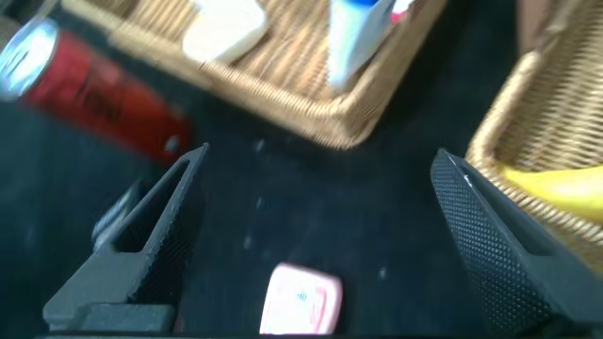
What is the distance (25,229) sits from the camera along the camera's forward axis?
36.7 centimetres

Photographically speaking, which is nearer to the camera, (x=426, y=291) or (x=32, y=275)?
(x=426, y=291)

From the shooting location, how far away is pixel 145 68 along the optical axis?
38.8cm

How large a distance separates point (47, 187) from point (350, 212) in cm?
37.8

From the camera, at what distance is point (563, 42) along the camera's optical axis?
23.1cm

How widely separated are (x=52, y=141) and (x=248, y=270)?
33.9cm

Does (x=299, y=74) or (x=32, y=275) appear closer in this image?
(x=299, y=74)

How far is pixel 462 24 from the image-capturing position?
0.888 feet

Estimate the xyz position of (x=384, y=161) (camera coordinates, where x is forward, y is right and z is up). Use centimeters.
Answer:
(25.6, 7.1, 0.9)

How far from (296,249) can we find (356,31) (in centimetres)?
17.1

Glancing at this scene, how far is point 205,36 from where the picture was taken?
320 millimetres

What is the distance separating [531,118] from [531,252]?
0.620ft

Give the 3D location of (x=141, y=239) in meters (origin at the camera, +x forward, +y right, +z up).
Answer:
(0.087, -0.045, -0.019)

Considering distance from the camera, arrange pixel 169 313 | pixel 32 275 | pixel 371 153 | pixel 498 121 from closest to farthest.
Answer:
1. pixel 169 313
2. pixel 498 121
3. pixel 371 153
4. pixel 32 275

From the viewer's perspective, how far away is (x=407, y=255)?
229mm

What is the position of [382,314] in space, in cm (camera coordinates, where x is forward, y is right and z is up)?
(22.2, 6.0, -10.4)

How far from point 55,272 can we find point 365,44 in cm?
39.0

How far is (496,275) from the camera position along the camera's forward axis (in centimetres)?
8.5

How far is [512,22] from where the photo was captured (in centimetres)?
25.7

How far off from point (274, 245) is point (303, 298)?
0.189 feet

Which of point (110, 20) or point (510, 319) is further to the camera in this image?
point (110, 20)

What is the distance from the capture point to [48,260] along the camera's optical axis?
34.1 centimetres

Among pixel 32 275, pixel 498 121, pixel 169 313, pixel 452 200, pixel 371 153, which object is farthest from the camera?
pixel 32 275
